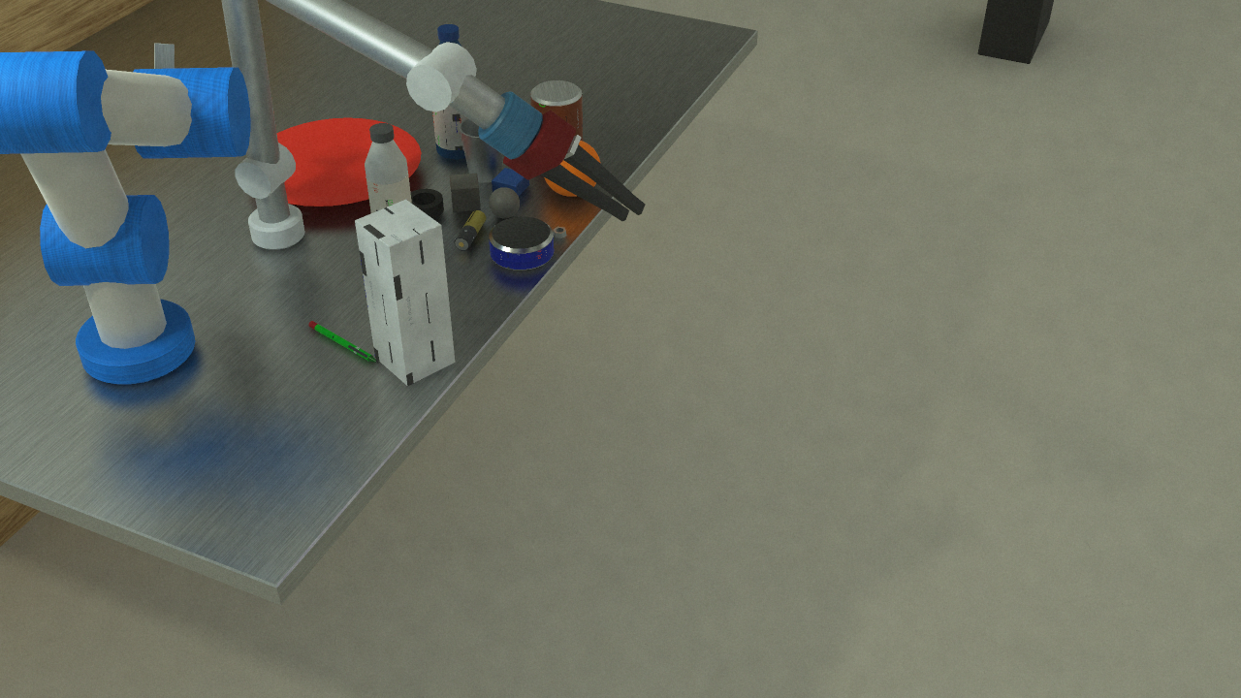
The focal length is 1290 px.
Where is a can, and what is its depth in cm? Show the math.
Location: (521, 243)
Endpoints: (490, 243), (553, 243)
Apparent span = 553 − 490 = 63 px
Physical span ≈ 8.2 cm
Depth = focal length × physical span / apparent span = 1290 × 8.2 / 63 = 167.9 cm
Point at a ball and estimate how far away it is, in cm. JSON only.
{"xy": [504, 203], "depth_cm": 176.5}
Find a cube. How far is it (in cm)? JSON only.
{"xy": [464, 192], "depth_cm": 178.8}
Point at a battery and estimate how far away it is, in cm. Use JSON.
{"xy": [470, 230], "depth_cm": 173.6}
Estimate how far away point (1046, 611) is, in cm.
225.7
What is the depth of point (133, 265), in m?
1.424
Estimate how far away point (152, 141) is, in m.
1.391
